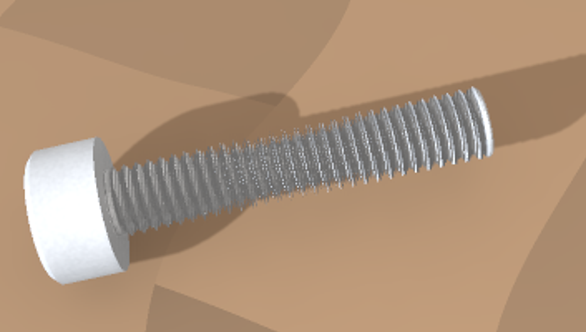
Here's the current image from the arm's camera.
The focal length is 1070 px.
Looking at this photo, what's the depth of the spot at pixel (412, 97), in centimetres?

Its depth is about 19.4 centimetres.

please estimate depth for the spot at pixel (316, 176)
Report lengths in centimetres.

The depth is 17.5 centimetres.

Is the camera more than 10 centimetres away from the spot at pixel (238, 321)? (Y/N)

Y

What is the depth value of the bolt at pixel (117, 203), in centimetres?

Around 17.1 centimetres.

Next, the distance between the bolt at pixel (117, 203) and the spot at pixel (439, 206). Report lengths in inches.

It's about 2.1 inches.

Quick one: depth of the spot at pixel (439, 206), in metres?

The depth is 0.182 metres.

